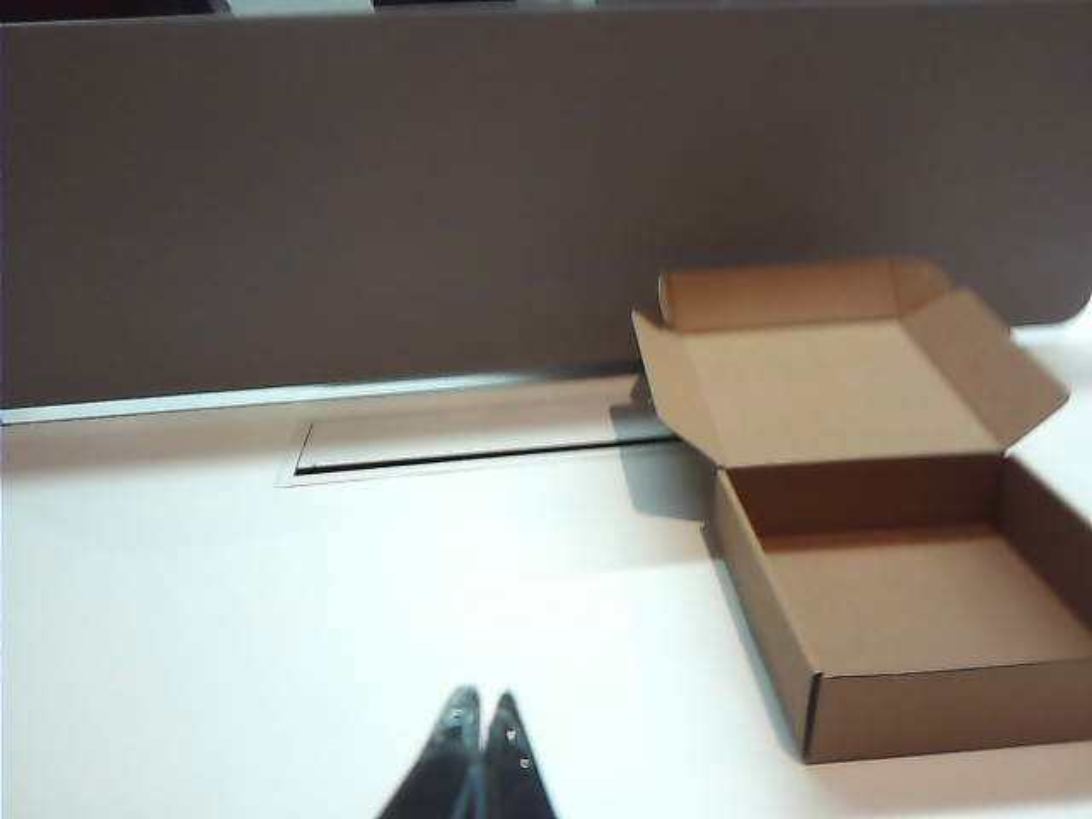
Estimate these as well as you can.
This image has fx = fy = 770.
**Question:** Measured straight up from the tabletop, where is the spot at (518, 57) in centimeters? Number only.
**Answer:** 30.4

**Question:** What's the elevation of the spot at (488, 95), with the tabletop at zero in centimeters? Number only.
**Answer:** 27.6

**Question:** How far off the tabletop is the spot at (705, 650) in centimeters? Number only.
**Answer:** 0.0

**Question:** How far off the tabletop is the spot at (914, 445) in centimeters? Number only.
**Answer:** 6.1

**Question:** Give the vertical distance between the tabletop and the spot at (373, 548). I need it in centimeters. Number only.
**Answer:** 0.0

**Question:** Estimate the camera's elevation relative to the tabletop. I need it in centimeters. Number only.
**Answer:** 35.6

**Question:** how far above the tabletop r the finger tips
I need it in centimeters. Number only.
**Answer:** 27.7

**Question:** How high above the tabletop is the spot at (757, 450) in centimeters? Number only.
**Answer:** 6.1

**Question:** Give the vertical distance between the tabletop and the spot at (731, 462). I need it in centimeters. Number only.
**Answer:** 6.0

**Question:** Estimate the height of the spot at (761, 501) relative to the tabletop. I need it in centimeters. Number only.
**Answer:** 3.1

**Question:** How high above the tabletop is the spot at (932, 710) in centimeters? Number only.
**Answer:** 3.5

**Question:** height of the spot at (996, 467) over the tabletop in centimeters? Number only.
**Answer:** 4.8

